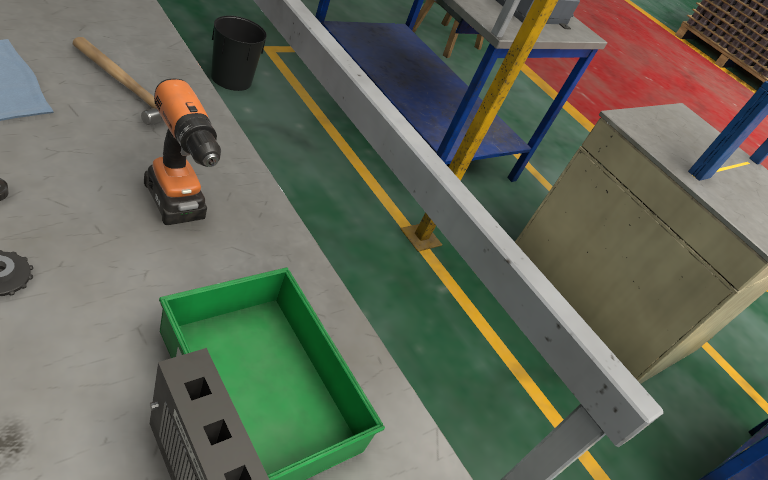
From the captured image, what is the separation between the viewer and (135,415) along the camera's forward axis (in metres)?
0.817

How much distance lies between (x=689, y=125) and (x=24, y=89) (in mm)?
2180

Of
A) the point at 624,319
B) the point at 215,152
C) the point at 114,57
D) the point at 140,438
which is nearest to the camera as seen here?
the point at 140,438

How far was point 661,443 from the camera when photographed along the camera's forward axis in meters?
2.214

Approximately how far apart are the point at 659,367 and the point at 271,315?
1.773 metres

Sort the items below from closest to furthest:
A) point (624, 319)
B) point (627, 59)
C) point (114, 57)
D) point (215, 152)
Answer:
point (215, 152) → point (114, 57) → point (624, 319) → point (627, 59)

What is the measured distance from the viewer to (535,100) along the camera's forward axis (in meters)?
3.962

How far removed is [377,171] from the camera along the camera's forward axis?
282.0cm

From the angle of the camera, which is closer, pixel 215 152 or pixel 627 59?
pixel 215 152

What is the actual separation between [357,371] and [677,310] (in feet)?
4.793

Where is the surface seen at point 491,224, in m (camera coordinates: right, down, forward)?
(0.138, -0.020, 0.774)

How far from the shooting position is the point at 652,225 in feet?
6.685

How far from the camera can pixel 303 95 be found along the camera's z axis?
3068 millimetres

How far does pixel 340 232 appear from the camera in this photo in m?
2.440

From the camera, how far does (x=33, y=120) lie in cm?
114.4

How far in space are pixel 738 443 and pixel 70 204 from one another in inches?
97.69

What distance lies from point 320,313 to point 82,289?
0.377 metres

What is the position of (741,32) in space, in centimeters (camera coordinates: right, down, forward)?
(341.3, -198.1, 573.9)

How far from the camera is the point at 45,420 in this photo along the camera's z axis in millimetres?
775

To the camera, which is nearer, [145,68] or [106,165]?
[106,165]

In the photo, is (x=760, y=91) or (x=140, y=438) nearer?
(x=140, y=438)

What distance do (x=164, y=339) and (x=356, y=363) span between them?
0.305m

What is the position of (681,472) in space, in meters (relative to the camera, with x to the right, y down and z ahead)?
(1.064, 0.831, 2.149)
